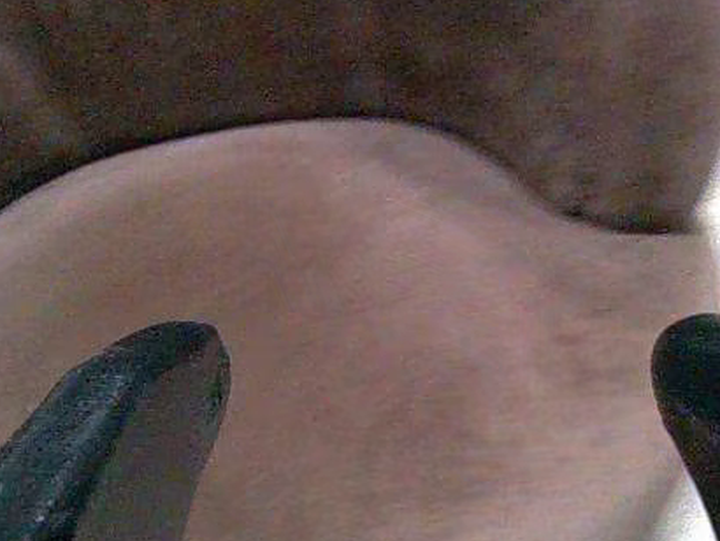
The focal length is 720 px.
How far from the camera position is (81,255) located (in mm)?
594

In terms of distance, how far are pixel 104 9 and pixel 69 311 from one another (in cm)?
29.4

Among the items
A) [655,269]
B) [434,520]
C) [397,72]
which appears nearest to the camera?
[434,520]

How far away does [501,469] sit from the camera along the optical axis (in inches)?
16.36

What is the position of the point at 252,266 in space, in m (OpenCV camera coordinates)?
(-0.079, -0.002, 0.540)

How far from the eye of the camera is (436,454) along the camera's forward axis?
0.421 meters

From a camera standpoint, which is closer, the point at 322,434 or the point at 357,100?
the point at 322,434

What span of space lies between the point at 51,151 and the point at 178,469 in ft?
2.342

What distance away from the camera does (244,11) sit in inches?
25.79

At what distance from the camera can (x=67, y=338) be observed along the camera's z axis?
1.692 feet

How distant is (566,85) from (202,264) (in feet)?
0.969

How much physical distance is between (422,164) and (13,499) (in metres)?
0.581

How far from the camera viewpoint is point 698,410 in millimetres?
88

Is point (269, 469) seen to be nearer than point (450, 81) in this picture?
Yes

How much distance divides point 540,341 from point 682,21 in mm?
216

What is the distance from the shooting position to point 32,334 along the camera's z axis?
52.6cm

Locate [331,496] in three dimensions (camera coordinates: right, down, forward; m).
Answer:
(-0.016, 0.132, 0.413)

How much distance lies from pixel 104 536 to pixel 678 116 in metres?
0.466

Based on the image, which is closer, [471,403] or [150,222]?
[471,403]

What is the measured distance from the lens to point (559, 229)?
0.544 meters

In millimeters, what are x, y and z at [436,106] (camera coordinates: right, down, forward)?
(71, -147, 645)

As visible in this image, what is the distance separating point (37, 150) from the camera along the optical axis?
2.350 feet

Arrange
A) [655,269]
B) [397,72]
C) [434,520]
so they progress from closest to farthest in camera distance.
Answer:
1. [434,520]
2. [655,269]
3. [397,72]
